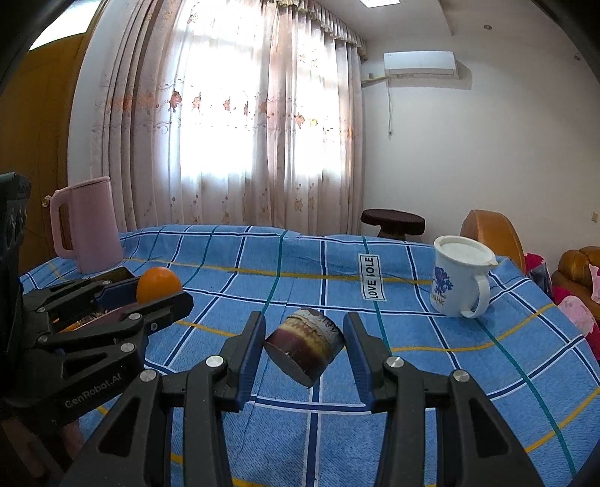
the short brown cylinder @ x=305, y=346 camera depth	10 cm
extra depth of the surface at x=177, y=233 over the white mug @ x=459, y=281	21 cm
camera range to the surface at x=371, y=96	205 cm
